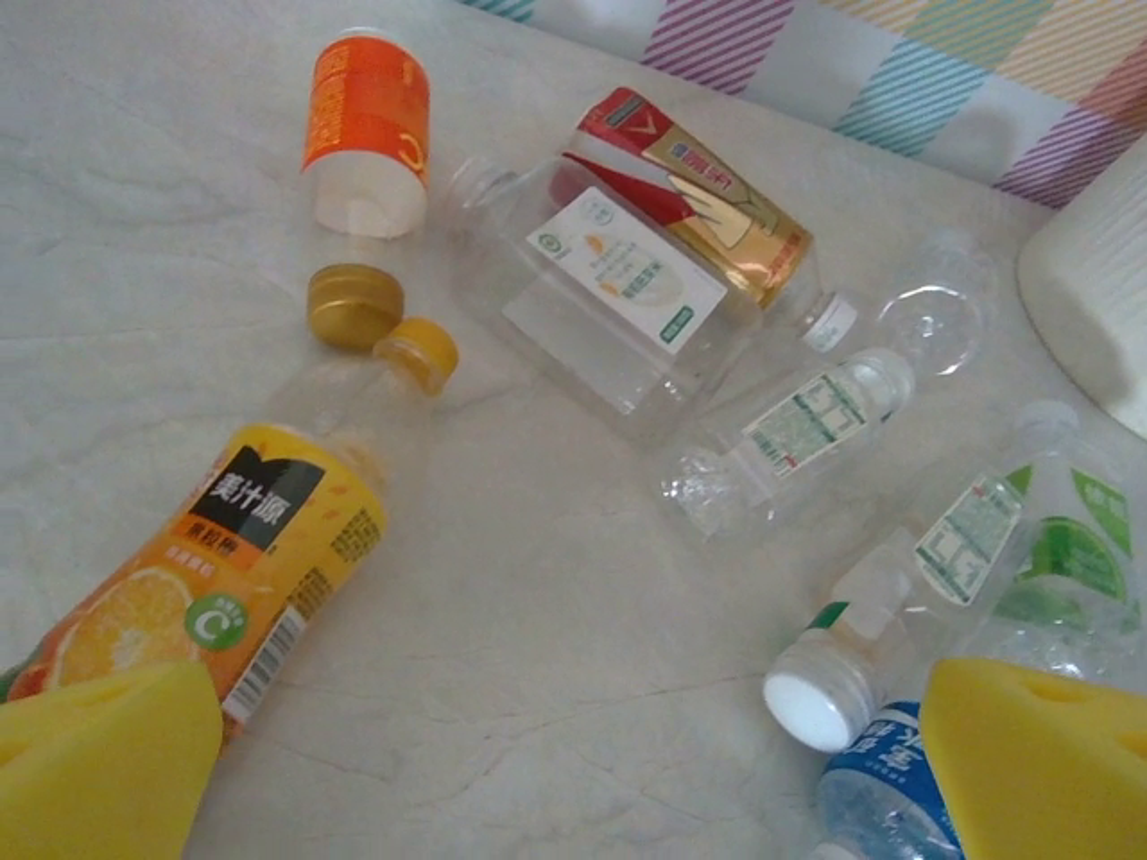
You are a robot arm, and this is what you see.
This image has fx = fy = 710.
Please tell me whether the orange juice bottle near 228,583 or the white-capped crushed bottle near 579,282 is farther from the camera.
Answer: The white-capped crushed bottle, I'd say.
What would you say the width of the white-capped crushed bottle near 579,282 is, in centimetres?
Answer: Close to 8.9 cm.
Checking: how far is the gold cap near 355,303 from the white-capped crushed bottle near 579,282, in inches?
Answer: That's roughly 3.9 in.
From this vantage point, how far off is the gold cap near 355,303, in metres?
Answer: Estimated at 0.284 m.
